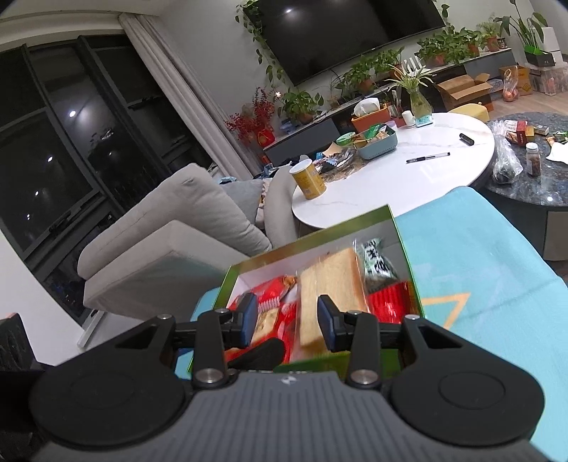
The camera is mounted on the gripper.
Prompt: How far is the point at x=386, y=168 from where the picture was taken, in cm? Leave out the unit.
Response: 76.8

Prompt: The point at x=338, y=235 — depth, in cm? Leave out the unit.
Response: 36.9

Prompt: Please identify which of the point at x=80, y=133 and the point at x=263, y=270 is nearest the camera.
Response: point at x=263, y=270

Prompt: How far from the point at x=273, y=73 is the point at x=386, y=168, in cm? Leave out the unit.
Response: 180.2

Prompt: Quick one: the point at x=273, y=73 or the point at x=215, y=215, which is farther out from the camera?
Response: point at x=273, y=73

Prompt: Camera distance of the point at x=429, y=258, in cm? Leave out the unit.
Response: 30.5

